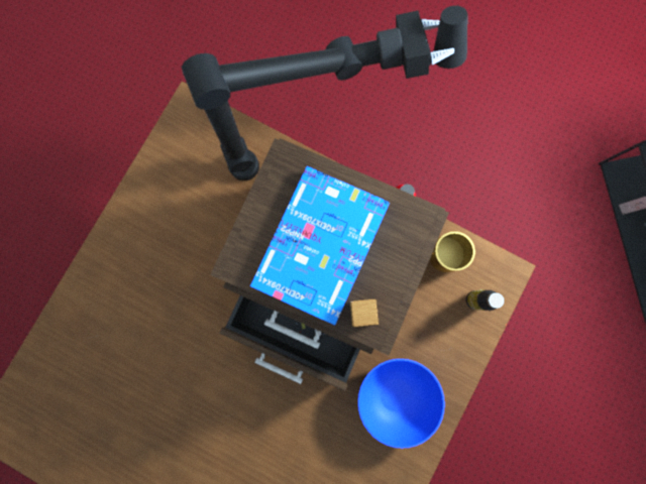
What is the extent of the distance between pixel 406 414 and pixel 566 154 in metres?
1.314

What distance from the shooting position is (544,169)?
5.866ft

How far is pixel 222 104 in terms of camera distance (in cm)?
71.4

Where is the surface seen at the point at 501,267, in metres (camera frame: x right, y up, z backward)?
(0.425, -0.061, -1.080)

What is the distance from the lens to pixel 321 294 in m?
0.747

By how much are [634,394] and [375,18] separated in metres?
1.774

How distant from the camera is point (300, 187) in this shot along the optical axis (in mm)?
770

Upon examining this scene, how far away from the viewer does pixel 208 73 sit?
2.188 ft

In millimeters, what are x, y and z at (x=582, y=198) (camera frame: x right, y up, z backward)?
(1018, 172, -1772)

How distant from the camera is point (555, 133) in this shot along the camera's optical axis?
5.922ft

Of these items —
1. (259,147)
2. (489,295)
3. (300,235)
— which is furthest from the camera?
(259,147)

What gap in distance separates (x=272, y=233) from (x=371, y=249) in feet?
0.570

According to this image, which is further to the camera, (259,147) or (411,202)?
(259,147)

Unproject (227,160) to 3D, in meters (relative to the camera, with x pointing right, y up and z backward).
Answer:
(-0.211, 0.180, -1.002)

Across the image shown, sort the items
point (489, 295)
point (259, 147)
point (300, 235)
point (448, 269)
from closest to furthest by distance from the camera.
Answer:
point (300, 235)
point (489, 295)
point (448, 269)
point (259, 147)

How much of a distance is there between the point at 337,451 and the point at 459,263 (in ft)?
1.705

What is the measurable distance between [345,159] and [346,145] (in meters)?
0.058

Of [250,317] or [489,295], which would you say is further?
[250,317]

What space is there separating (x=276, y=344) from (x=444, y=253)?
1.476ft

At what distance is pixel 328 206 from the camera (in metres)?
0.765

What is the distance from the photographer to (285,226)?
762 millimetres

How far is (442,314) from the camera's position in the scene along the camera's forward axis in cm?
106.9

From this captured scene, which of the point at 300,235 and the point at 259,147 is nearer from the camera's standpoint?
the point at 300,235
